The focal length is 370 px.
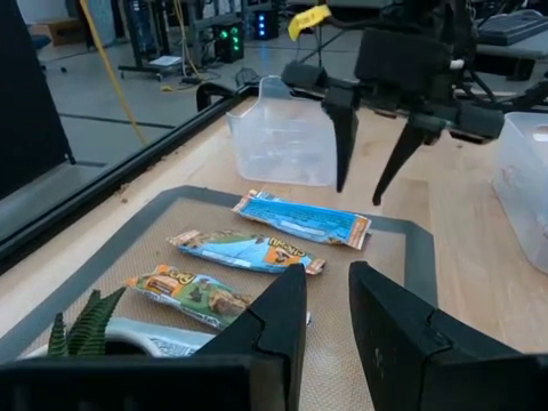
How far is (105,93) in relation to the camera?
3.835 metres

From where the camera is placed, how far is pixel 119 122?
3110mm

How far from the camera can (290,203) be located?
38.0 cm

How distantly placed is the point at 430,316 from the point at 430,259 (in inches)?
10.80

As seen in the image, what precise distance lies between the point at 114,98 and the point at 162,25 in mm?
1365

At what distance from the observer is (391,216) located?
38.0 cm

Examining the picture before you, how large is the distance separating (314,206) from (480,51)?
734 mm

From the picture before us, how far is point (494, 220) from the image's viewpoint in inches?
14.51

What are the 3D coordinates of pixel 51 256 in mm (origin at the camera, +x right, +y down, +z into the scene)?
(-202, 46, 343)

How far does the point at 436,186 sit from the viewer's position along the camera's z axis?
431 millimetres

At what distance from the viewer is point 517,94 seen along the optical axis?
63.6 centimetres

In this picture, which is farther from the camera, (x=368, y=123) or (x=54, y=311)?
(x=368, y=123)

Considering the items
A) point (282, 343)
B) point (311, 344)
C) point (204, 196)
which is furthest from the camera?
point (204, 196)

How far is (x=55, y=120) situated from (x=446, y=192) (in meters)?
2.527

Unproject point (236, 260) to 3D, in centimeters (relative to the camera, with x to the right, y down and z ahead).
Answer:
(-3.1, 4.7, 31.4)

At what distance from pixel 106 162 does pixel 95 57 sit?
3.522m

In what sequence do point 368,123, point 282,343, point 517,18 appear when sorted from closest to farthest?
1. point 282,343
2. point 368,123
3. point 517,18

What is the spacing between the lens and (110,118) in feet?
10.555

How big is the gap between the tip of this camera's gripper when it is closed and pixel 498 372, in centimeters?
6.9

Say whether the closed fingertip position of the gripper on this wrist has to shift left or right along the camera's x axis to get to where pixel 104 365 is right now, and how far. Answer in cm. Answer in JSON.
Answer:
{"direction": "left", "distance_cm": 3.1}

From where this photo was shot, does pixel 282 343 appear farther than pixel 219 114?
No

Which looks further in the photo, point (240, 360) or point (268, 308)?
point (268, 308)

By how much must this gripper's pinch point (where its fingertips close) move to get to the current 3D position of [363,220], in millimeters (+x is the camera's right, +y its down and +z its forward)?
(70, -5, 238)

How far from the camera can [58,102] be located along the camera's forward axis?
3589 millimetres

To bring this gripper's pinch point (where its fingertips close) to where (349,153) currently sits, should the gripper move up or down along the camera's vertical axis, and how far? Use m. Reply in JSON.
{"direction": "up", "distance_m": 0.066}

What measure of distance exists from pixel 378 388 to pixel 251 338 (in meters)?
0.037

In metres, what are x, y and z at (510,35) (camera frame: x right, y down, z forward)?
(0.566, -0.405, 0.852)
